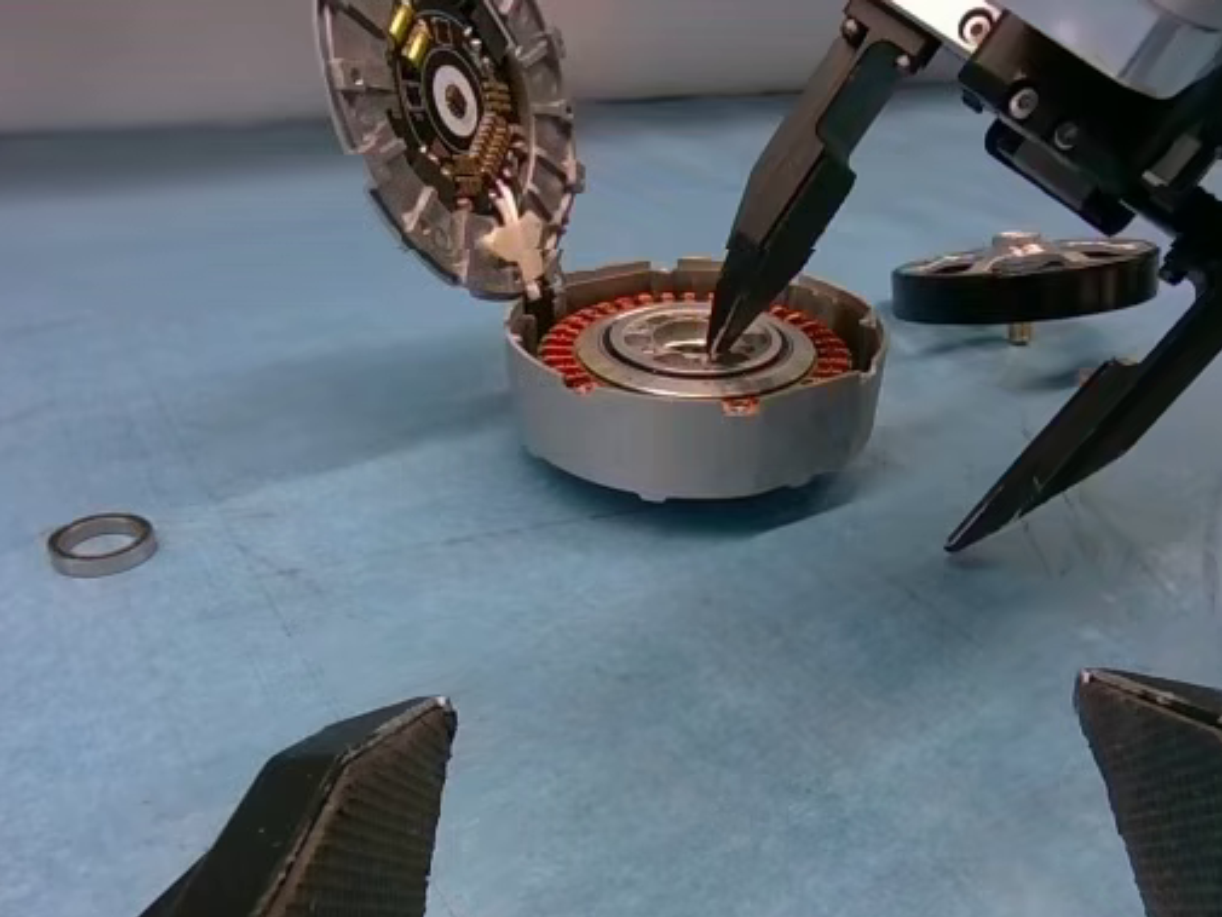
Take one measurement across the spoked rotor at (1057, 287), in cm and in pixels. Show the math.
True size ≈ 8.2 cm
Endpoints: (894, 287), (1157, 287)
Apparent size = 1157 - 894 = 263 px
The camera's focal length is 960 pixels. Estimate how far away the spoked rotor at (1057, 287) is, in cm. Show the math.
Distance = focal length · true size / apparent size = 960 · 8.2 / 263 = 29.9 cm
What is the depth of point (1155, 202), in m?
0.193
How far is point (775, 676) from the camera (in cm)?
18.2
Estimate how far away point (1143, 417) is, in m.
0.197
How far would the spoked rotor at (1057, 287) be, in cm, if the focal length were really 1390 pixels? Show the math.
Distance = focal length · true size / apparent size = 1390 · 8.2 / 263 = 43.3 cm
